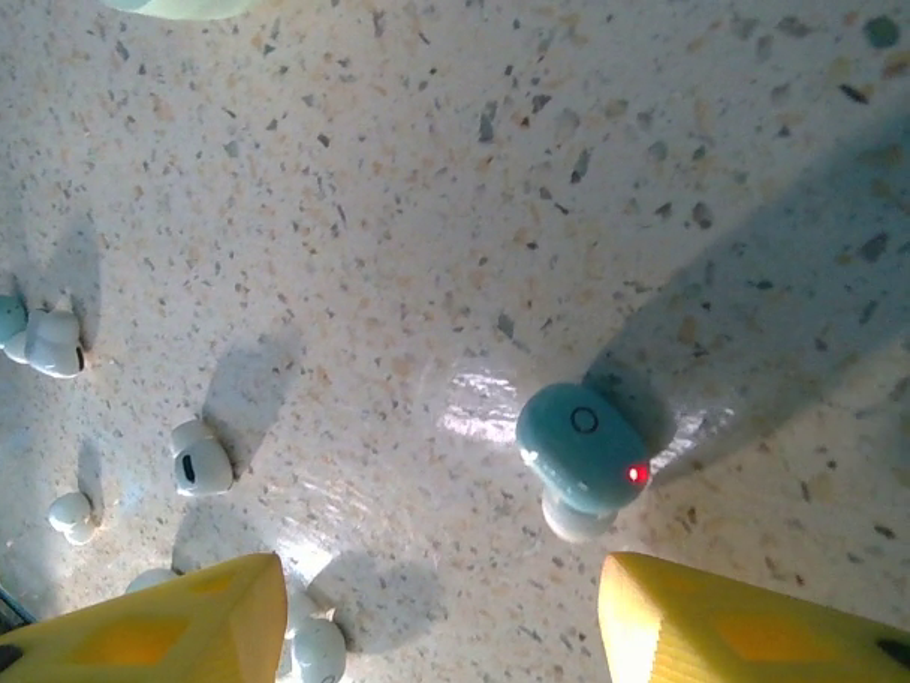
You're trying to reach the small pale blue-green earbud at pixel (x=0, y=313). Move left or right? Left.
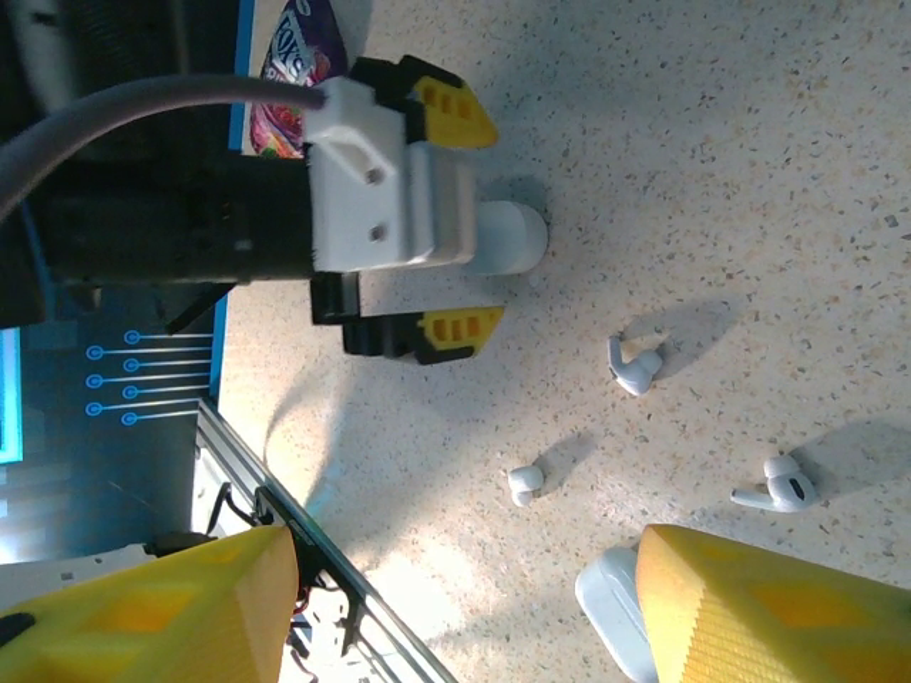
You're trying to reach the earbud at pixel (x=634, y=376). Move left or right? Right.
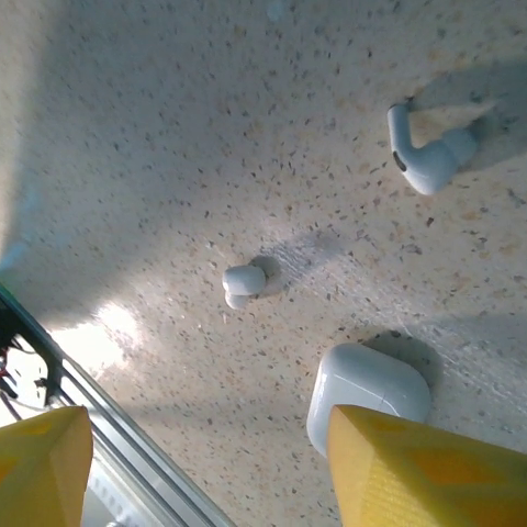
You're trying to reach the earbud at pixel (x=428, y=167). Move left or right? Right.
